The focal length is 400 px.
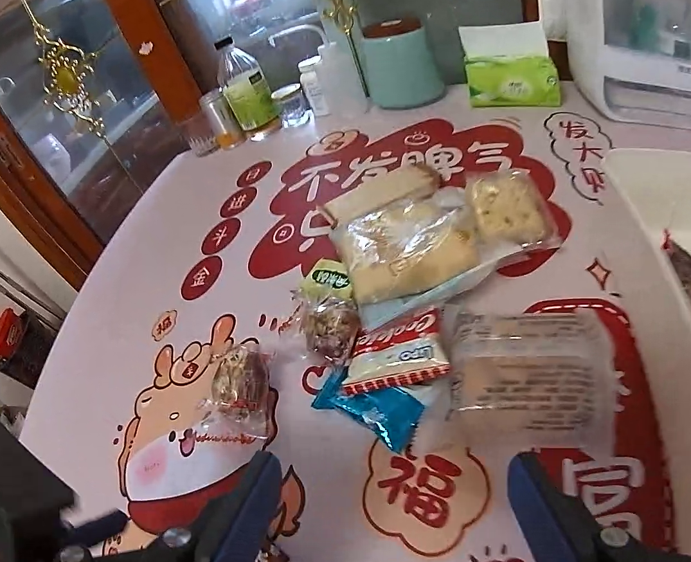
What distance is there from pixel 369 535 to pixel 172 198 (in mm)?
602

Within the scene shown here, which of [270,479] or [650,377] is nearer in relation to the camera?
[270,479]

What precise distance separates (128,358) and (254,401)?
0.215 meters

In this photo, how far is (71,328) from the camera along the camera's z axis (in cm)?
49.1

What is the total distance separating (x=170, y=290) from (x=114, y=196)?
1.257 metres

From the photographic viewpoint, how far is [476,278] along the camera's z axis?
0.887ft

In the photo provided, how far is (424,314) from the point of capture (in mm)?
256

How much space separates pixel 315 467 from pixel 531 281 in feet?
0.702

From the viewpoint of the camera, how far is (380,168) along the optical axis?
1.502 ft

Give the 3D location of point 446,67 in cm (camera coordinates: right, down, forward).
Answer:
(15.8, -37.8, 59.4)

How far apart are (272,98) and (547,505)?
0.674m

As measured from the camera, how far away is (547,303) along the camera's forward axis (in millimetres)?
268

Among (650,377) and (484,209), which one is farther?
(484,209)

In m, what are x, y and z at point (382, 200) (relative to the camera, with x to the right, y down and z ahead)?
(0.035, -0.081, 0.387)

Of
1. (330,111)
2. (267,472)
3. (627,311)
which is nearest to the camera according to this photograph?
(267,472)

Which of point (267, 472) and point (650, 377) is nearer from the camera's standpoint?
point (267, 472)

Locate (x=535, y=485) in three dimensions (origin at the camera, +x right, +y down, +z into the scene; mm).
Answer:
(48, 51, 82)

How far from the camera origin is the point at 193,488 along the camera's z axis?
259 mm

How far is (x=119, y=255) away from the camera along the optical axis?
0.564 meters

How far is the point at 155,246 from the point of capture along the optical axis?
528 mm

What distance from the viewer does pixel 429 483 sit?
0.696 feet

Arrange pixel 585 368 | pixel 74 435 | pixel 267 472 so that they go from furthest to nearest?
pixel 74 435 → pixel 585 368 → pixel 267 472

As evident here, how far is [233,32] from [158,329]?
537 mm
